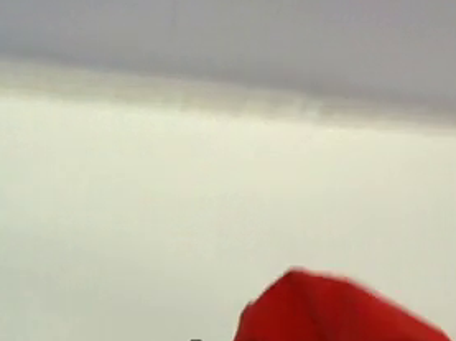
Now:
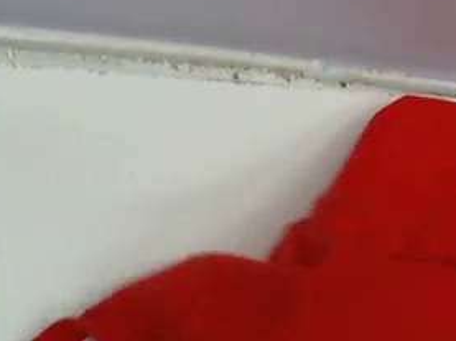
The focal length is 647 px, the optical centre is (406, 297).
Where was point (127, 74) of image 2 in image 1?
[151, 109]
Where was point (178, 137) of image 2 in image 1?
[188, 153]
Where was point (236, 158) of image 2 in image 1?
[233, 169]
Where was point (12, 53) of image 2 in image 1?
[68, 94]
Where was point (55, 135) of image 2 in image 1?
[95, 149]
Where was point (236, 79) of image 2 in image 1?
[235, 113]
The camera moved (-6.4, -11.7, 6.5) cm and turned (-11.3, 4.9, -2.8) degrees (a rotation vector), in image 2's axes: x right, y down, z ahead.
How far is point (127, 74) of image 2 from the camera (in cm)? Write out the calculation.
Same point in image 1: (151, 109)
Lens distortion: small
Without the rotation = (151, 109) rotated by (11.3, -4.9, 2.8) degrees = (73, -67)
Disparity in y = -67 - 74 = -141 px
Pixels from centre = -67 - 297 = -364 px
Depth = (focal length · move down - pixels from centre · move ahead) / disparity = (647 · (-11.7) - (-364) · 6.5) / (-141) = (-7569.9 - (-2366)) / (-141) = -5203.9 / (-141) = 36.9 cm
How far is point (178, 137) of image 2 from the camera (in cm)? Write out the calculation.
Same point in image 1: (188, 153)
Lens distortion: small
Without the rotation = (188, 153) rotated by (11.3, -4.9, 2.8) degrees = (118, -10)
Disparity in y = -10 - 137 = -147 px
Pixels from centre = -10 - 297 = -307 px
Depth = (focal length · move down - pixels from centre · move ahead) / disparity = (647 · (-11.7) - (-307) · 6.5) / (-147) = (-7569.9 - (-1995.5)) / (-147) = -5574.4 / (-147) = 37.9 cm
